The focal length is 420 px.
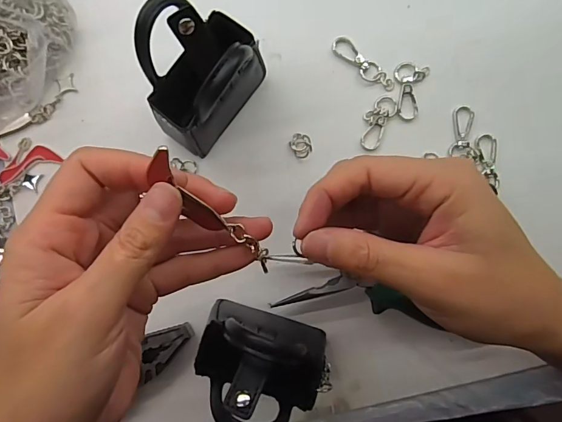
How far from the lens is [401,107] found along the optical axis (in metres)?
0.292

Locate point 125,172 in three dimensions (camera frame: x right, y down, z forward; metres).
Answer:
(-0.063, -0.015, 0.167)

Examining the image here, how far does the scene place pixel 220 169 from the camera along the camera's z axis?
29.4 centimetres

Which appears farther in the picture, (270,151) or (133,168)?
(270,151)

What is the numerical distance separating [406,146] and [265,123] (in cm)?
9.9

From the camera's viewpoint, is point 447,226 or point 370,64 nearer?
point 447,226

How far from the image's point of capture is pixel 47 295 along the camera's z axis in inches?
5.85

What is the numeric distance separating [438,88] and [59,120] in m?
0.270

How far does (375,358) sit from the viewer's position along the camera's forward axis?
0.929 ft

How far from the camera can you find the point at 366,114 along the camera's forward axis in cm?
29.3

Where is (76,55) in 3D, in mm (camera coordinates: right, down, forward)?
(-146, -111, 292)

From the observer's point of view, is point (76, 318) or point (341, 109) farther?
point (341, 109)

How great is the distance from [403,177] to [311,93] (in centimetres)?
13.9

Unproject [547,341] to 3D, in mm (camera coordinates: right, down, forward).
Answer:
(114, 56, 184)

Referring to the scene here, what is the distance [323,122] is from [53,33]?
0.195 meters

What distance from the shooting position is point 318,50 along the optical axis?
296 mm

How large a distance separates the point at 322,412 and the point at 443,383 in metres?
0.084

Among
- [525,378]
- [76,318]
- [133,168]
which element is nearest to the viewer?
[76,318]

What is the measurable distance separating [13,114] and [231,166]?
0.158 m

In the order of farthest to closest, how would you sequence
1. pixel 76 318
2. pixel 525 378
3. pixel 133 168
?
pixel 525 378
pixel 133 168
pixel 76 318

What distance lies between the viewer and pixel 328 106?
29.6 cm

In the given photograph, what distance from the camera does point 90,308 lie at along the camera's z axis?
0.144 meters

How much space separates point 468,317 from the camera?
0.579 feet
